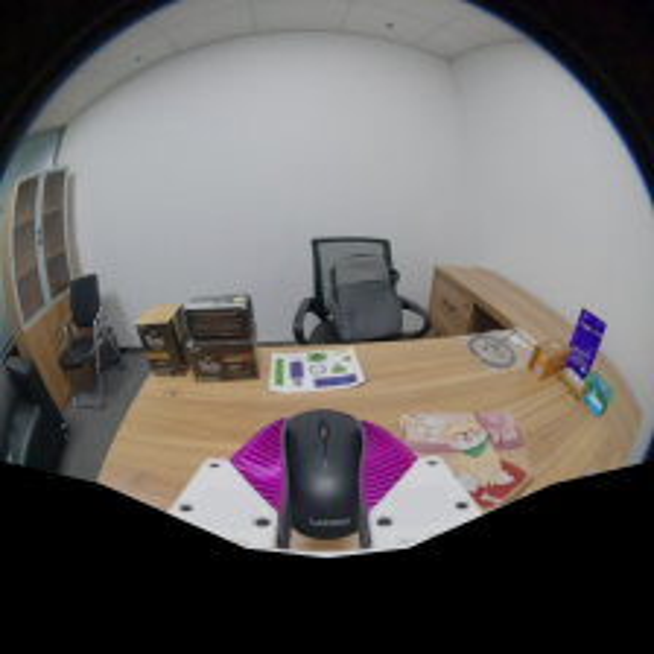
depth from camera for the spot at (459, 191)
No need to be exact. roughly 1.5 metres
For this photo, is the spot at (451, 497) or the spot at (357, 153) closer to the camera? the spot at (451, 497)
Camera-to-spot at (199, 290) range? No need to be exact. roughly 1.6 metres
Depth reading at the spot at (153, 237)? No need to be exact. roughly 1.4 metres
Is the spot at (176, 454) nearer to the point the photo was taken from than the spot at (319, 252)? yes
